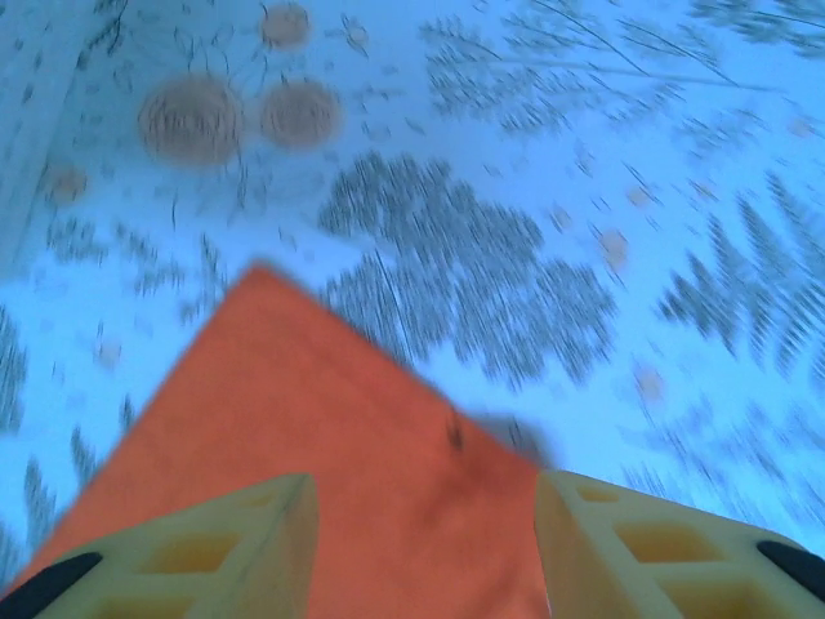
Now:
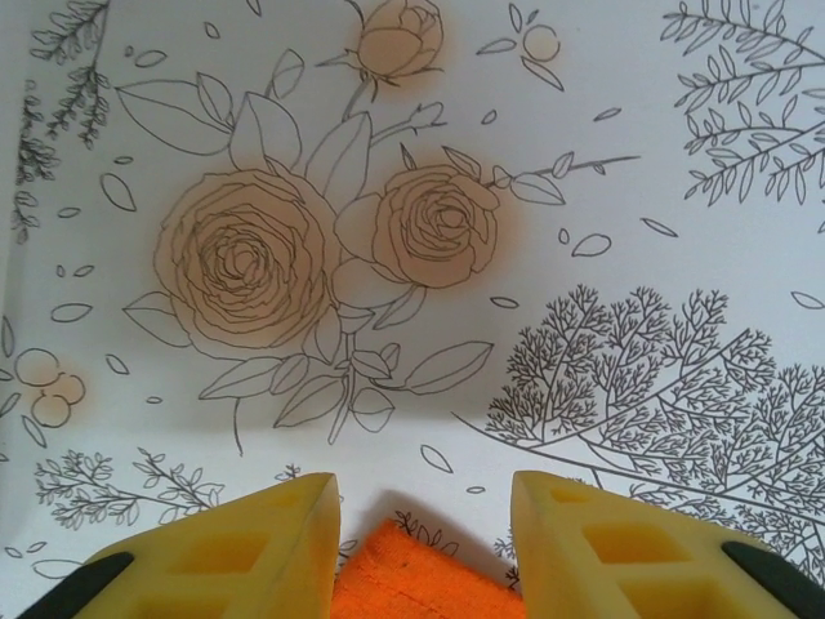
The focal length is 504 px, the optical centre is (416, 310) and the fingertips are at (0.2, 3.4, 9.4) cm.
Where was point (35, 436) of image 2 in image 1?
[50, 207]
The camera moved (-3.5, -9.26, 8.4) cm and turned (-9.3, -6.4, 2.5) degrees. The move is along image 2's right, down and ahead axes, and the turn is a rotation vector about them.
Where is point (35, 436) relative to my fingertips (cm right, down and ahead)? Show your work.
Same point in image 1: (50, 207)
Lens distortion: small
Without the rotation = (50, 207) rotated by (9.3, 6.4, -2.5) degrees = (111, 144)
Parallax in y = 144 - 436 = -292 px
Pixels from centre = 144 - 310 = -166 px
Depth = (focal length × move down - pixels from centre × move ahead) / parallax = (504 × (-9.26) - (-166) × 8.4) / (-292) = (-4667.04 - (-1394.4)) / (-292) = -3272.64 / (-292) = 11.2 cm
Right of the camera = (x - centre x) × depth / focal length = (35 - 416) × 11.2 / 504 = -8.5 cm
Down from the camera = (y - centre y) × depth / focal length = (436 - 310) × 11.2 / 504 = 2.8 cm
Offset = (right, down, depth) - fingertips = (-8.5, 2.8, 11.2) - (0.2, 3.4, 9.4) = (-8.7, -0.6, 1.8) cm
Between the fingers? no
